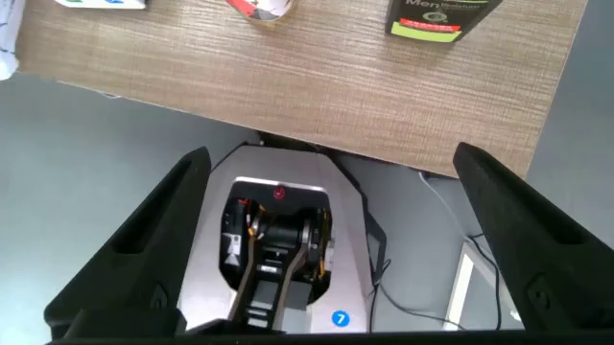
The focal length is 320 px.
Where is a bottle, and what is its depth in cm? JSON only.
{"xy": [436, 20], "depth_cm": 21.8}
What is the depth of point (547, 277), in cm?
7.4
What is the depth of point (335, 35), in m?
0.291
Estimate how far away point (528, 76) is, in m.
0.266
